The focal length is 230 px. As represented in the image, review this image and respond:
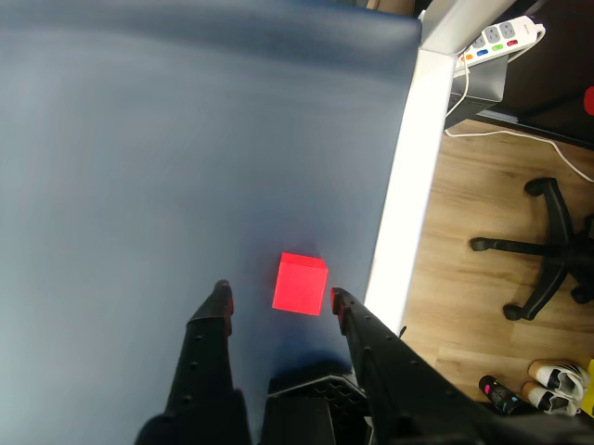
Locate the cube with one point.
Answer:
(300, 283)

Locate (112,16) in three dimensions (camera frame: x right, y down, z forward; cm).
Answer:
(-15.2, -17.7, 19.0)

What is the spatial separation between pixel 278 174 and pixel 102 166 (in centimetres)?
15.7

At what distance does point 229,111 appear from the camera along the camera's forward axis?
0.662ft

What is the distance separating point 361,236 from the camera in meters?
0.214

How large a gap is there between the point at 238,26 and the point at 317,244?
0.203 metres

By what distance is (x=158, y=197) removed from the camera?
0.206 metres

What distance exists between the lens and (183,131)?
0.662 ft

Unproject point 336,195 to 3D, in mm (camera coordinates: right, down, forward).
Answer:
(43, -25, 211)

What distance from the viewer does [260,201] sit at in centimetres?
20.9

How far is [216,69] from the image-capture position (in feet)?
0.652

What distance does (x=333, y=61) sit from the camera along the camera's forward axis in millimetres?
201

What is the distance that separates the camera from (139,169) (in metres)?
0.203

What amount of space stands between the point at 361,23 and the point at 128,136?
22.7 cm

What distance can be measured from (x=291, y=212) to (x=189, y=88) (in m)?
0.141
